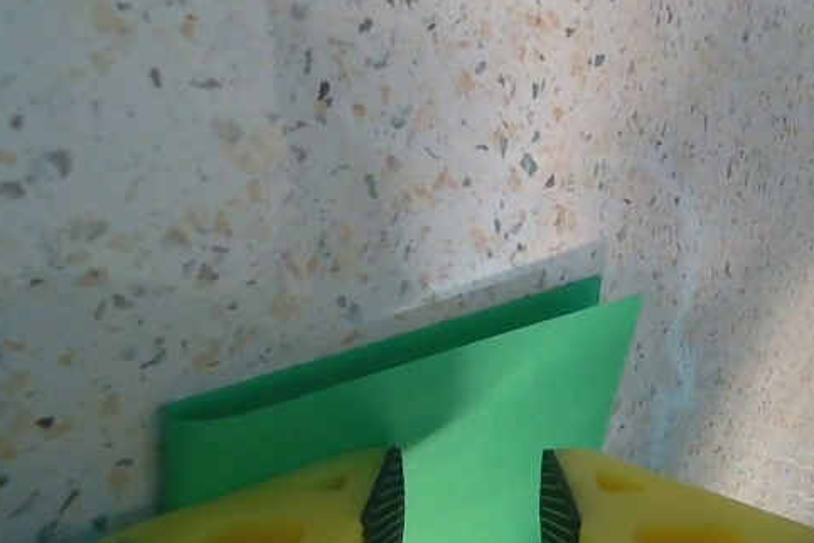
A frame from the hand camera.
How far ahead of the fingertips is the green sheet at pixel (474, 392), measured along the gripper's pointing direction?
2.1 cm
